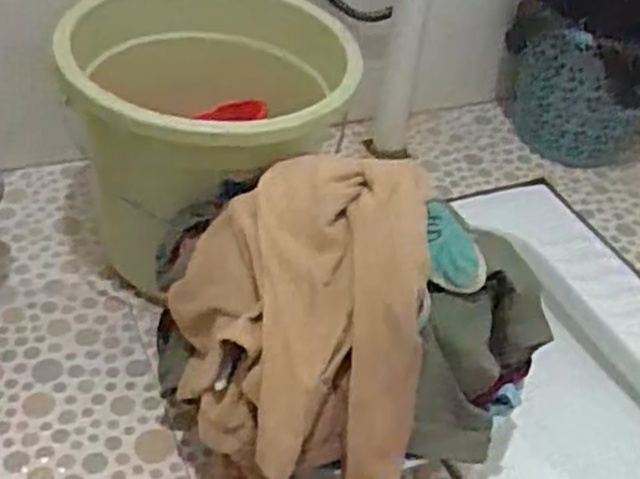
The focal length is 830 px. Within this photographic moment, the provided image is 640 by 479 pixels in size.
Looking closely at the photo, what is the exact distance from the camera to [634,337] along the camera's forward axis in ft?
3.434

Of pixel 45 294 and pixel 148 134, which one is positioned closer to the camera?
pixel 148 134

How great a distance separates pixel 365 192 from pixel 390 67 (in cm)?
57.8

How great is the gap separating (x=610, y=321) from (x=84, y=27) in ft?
2.476

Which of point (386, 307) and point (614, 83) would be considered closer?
point (386, 307)

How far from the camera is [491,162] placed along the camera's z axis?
1.263m

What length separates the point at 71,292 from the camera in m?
0.980

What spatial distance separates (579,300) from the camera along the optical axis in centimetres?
108.1

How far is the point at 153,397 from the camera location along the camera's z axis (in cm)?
87.4

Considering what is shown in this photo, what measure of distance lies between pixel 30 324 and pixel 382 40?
0.636 metres

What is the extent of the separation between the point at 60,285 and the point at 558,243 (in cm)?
66.3

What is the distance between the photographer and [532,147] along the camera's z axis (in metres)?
1.278

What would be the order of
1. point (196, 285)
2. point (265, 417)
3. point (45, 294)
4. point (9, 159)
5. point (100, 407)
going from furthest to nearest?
point (9, 159) → point (45, 294) → point (100, 407) → point (196, 285) → point (265, 417)

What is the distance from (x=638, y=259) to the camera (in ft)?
3.754

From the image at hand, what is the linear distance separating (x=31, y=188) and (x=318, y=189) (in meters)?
0.562

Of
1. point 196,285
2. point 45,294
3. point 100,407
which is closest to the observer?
point 196,285

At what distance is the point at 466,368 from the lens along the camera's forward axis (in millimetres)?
736

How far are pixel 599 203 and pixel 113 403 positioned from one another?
2.513 ft

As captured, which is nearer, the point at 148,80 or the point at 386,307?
the point at 386,307

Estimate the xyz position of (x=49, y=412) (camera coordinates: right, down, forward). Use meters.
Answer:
(-0.280, 0.178, 0.862)

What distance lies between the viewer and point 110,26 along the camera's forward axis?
0.991 metres

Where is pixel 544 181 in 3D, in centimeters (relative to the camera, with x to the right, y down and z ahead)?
(34.2, -8.9, 124.9)

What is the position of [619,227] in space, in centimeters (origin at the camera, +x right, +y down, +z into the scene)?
(43.2, -1.8, 118.6)
